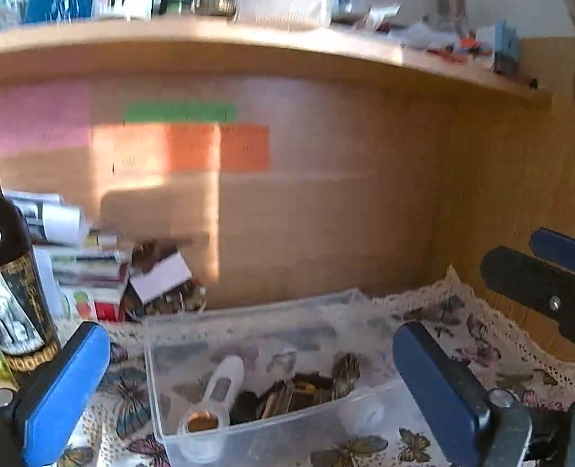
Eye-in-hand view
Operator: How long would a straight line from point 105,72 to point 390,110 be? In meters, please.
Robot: 0.402 m
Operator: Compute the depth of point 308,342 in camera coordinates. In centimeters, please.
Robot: 42.4 cm
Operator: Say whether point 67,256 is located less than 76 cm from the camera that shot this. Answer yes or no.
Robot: yes
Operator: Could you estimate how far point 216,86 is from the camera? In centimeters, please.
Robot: 39.9 cm
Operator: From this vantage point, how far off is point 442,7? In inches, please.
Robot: 16.0 in
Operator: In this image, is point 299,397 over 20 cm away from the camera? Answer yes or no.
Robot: yes
